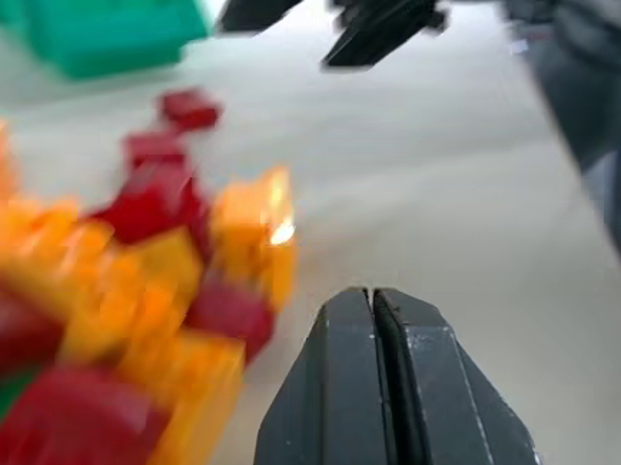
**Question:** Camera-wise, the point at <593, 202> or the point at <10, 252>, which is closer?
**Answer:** point at <10, 252>

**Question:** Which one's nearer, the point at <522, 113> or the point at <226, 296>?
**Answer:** point at <226, 296>

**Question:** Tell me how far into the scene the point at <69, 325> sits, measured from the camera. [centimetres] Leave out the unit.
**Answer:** 15.8

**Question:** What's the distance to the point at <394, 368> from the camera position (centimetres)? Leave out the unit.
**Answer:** 7.1

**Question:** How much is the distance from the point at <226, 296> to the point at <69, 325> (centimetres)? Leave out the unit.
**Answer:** 5.7

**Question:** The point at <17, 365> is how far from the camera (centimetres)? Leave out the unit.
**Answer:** 15.2

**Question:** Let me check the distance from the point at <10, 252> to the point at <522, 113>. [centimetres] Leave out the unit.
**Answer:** 36.7

